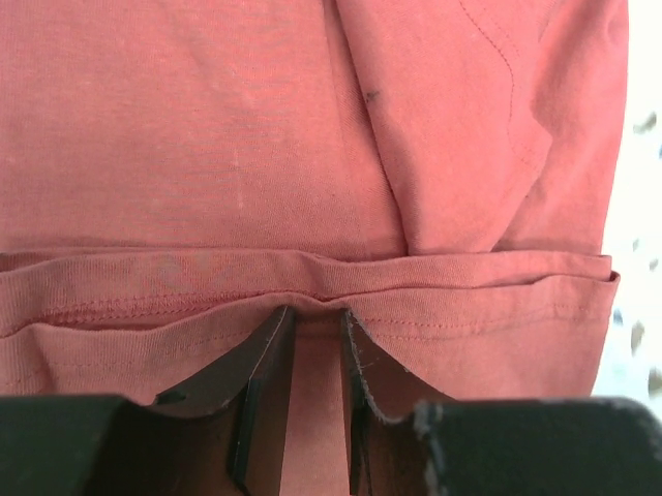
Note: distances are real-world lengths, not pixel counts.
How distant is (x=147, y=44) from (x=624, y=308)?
0.846 feet

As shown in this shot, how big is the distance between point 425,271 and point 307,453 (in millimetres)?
84

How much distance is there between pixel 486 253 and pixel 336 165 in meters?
0.07

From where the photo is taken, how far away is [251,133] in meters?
0.14

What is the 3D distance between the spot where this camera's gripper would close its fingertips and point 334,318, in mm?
7

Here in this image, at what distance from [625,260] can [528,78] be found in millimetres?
117

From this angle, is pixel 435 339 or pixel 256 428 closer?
pixel 256 428

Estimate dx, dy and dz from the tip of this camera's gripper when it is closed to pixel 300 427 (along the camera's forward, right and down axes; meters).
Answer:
(0.004, -0.006, 0.043)

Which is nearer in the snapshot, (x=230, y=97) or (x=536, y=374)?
(x=230, y=97)

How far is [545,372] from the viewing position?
192 mm

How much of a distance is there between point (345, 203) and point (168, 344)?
0.264 feet

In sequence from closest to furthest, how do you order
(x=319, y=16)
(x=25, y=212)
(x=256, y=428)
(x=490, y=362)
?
(x=256, y=428), (x=25, y=212), (x=319, y=16), (x=490, y=362)

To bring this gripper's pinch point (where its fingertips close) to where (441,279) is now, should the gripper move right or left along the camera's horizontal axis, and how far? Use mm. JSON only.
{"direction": "right", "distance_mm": 50}

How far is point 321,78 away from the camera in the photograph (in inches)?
5.74

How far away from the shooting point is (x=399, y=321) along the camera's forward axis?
156 mm

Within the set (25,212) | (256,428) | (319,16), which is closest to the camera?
(256,428)

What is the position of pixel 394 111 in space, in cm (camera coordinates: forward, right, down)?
(14.6, 2.1, -5.1)

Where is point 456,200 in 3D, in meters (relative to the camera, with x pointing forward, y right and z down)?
(0.162, 0.048, -0.020)

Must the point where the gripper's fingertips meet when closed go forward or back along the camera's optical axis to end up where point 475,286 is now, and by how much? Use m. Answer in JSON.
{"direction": "forward", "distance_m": 0.019}

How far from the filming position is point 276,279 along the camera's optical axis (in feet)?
0.48

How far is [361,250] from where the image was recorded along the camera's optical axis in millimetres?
159

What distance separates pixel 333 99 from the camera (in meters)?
0.15

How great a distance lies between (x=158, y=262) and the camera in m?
0.13

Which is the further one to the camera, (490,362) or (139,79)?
(490,362)

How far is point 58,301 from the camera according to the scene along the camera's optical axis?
0.399 feet

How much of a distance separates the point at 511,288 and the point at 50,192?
0.580 feet

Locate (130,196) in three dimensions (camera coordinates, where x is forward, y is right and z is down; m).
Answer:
(0.131, -0.068, -0.018)
